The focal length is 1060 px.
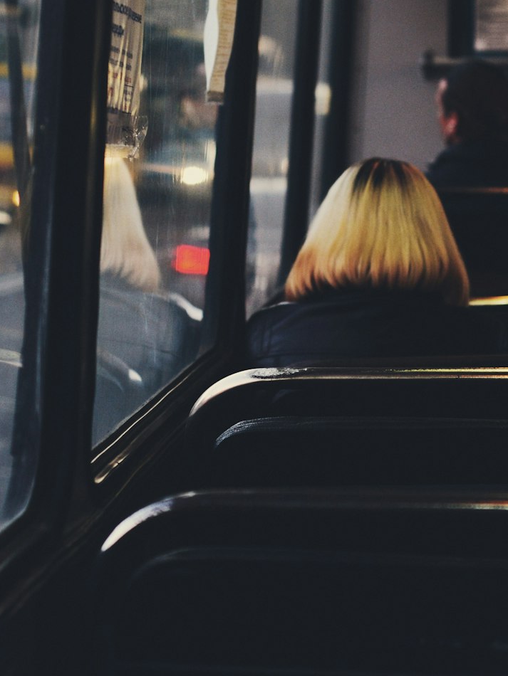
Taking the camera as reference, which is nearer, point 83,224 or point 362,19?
point 83,224

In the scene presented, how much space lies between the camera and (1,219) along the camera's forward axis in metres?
1.15

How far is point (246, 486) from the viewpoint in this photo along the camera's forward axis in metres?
1.42

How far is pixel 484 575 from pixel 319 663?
23cm

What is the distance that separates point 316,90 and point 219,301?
137 centimetres

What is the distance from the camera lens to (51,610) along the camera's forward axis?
42.0 inches

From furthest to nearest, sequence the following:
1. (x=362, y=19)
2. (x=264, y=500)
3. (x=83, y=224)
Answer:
(x=362, y=19), (x=83, y=224), (x=264, y=500)

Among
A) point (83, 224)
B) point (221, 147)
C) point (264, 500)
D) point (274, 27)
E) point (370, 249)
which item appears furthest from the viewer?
point (274, 27)

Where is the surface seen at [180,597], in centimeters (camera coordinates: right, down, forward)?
(-7, 26, 106)

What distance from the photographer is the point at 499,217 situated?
9.49 feet

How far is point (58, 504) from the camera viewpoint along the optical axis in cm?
116

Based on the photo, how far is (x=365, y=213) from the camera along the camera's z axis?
1972mm

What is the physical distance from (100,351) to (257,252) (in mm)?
1556

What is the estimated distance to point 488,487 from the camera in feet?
3.80

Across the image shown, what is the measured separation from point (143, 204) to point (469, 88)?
1708 millimetres

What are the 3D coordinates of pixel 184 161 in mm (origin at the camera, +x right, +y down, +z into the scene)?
(-128, -326, 1954)

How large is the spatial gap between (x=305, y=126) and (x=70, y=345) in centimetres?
222

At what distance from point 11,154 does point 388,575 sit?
23.3 inches

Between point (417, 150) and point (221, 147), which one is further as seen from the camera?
point (417, 150)

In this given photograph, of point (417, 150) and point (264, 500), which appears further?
point (417, 150)

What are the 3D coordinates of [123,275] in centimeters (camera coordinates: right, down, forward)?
(-19, -9, 151)

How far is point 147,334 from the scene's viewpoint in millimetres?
1703

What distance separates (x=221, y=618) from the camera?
1.08 meters
